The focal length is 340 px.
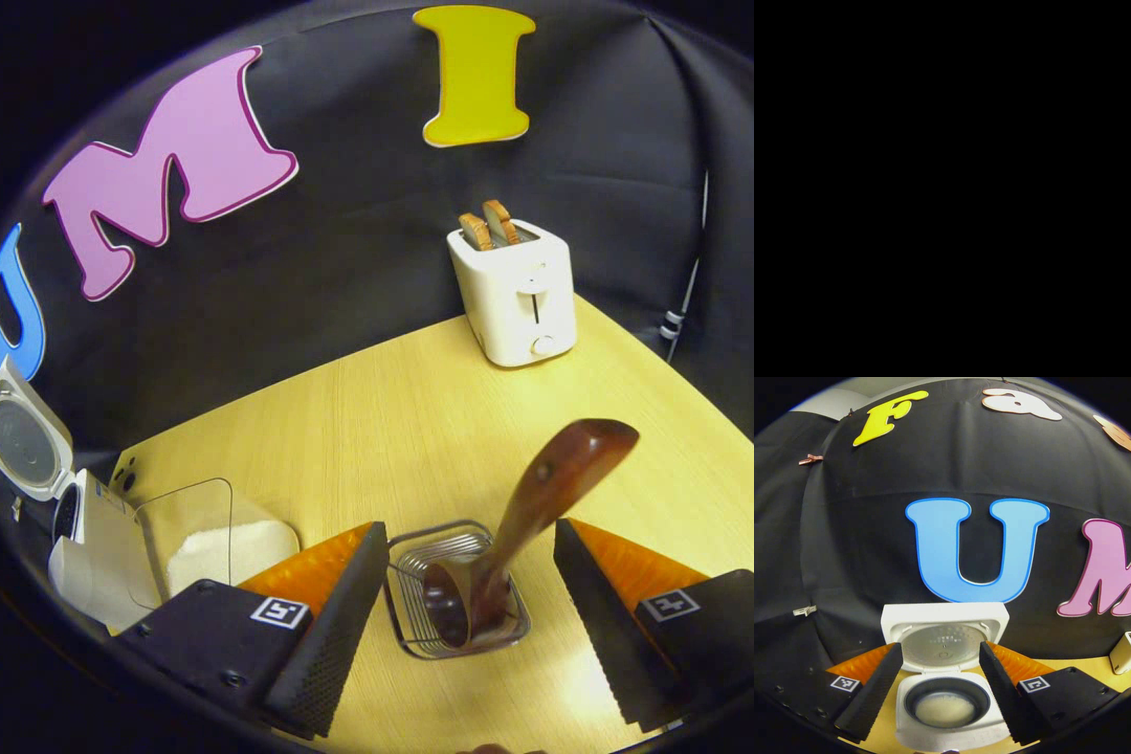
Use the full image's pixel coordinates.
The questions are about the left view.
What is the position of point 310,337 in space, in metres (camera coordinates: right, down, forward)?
(-0.113, -0.073, 0.555)

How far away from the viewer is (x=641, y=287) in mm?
457

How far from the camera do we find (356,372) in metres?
0.548

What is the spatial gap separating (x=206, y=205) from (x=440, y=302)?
40.9 centimetres

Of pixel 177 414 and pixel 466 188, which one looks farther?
pixel 177 414

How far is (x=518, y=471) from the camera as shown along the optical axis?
0.964 feet

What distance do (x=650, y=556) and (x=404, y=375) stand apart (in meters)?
0.431

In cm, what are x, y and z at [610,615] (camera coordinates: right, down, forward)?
(6.0, 7.9, 5.5)

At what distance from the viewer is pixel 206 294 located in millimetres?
436

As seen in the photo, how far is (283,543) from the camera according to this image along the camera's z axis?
305 mm

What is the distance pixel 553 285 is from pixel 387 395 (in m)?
0.273

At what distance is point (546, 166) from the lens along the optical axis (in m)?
0.361

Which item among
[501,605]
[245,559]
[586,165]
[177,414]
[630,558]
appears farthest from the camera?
[177,414]

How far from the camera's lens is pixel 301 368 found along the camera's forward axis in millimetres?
605

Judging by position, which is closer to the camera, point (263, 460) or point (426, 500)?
point (426, 500)

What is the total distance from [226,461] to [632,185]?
0.822 metres

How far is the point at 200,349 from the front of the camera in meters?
0.509
